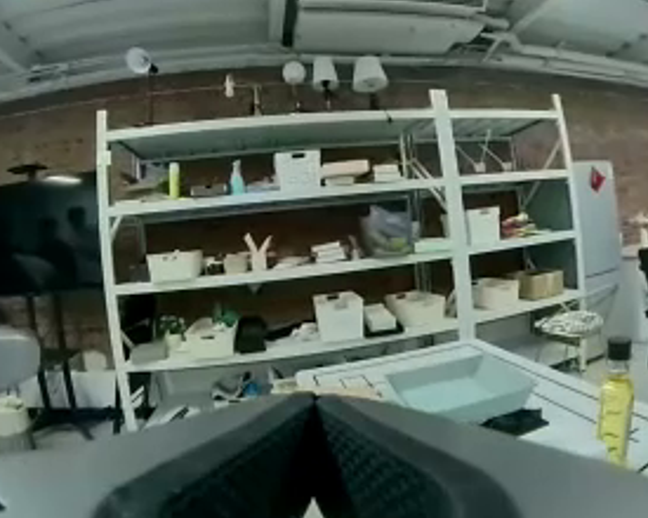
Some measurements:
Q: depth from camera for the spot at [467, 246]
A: Somewhere near 83.5in.
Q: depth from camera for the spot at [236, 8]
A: Somewhere near 88.0in.
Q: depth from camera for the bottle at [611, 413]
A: Somewhere near 16.3in.
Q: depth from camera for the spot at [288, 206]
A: Somewhere near 99.4in.
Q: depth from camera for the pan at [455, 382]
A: Somewhere near 24.8in.
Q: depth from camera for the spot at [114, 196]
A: Somewhere near 80.0in.
